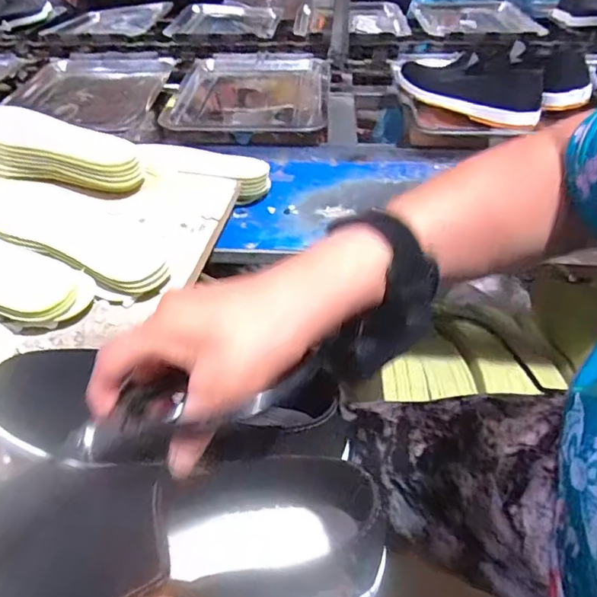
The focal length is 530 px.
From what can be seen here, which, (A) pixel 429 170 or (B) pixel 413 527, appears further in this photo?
(A) pixel 429 170

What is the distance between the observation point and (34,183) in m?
0.653

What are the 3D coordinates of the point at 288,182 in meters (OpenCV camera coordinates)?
(-0.015, -0.175, 0.796)

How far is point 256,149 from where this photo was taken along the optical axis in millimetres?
831

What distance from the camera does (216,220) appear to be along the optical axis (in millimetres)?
626

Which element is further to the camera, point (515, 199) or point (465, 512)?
point (465, 512)

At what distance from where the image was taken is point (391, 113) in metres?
1.111

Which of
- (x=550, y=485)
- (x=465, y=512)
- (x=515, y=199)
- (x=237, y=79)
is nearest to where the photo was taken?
(x=515, y=199)

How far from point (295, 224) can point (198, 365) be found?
47.4cm

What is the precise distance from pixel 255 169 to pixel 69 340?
363 mm

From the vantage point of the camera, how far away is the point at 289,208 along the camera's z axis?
28.84 inches

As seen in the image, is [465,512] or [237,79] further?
[237,79]

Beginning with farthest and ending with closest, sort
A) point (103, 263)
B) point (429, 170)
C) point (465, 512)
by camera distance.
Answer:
point (429, 170)
point (103, 263)
point (465, 512)

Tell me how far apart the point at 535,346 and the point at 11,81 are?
46.54 inches

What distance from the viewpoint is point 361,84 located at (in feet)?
3.622

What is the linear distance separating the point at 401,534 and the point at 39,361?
36.0 cm

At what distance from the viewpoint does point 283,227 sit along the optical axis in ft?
2.305

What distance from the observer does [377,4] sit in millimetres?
1538

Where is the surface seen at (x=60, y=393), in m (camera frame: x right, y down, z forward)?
(-0.178, 0.070, 0.393)

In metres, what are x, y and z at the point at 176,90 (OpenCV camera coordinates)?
(-0.259, -0.439, 1.100)

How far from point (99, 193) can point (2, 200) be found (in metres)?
0.120

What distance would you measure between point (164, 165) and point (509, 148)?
496 mm

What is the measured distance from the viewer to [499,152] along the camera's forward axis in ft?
1.090
